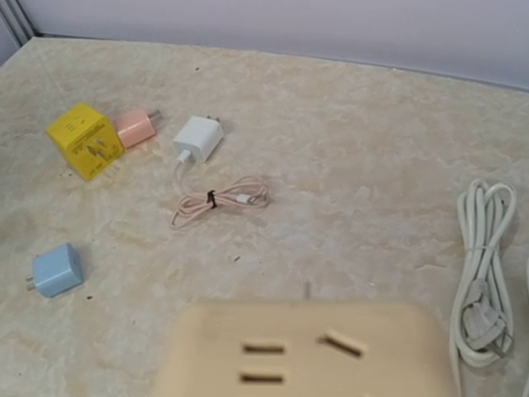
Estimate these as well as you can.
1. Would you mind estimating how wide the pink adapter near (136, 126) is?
approximately 4.0 cm
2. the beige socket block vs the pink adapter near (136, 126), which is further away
the pink adapter
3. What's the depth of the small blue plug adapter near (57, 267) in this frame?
approximately 43.5 cm
